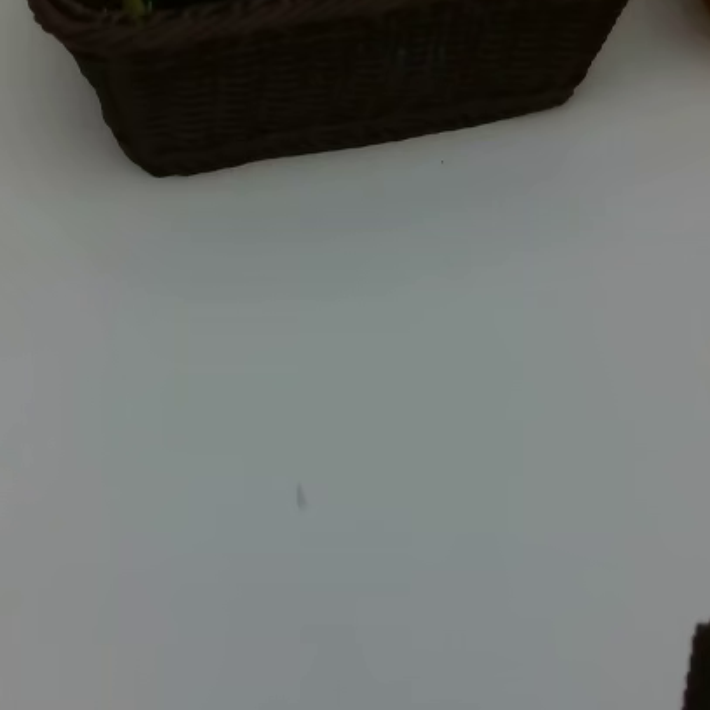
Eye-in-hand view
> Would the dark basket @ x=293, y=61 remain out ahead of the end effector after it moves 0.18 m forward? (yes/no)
yes
